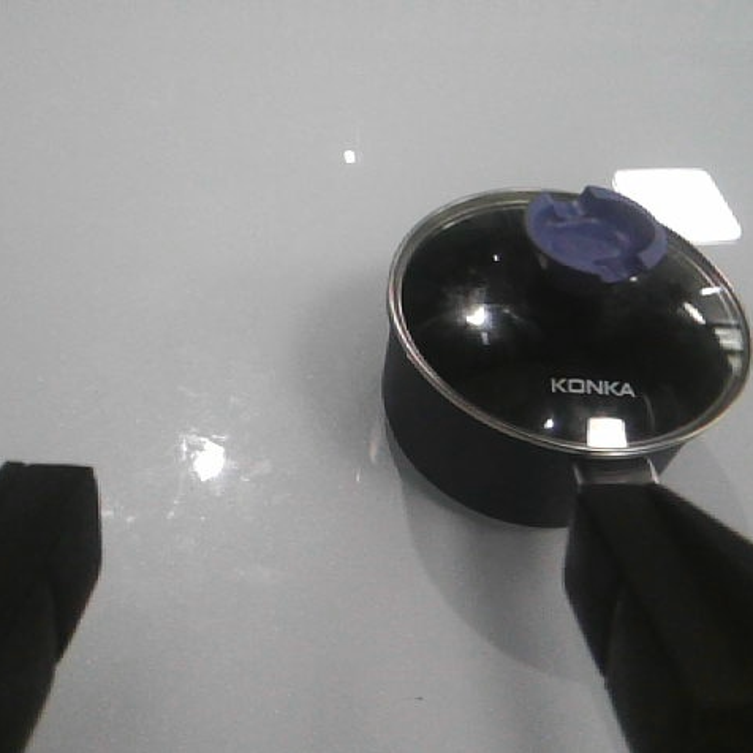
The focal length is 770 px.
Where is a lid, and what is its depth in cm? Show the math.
Position in the image: (562, 315)
Endpoints: (393, 321), (745, 321)
Span in the image = 745 - 393 = 352 px
True span ~ 17.0 cm
Distance from the camera = focal length * true span / span in the image = 770 * 17.0 / 352 = 37.2 cm
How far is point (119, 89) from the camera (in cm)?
62.5
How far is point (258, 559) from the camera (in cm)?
38.1
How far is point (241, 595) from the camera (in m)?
0.37
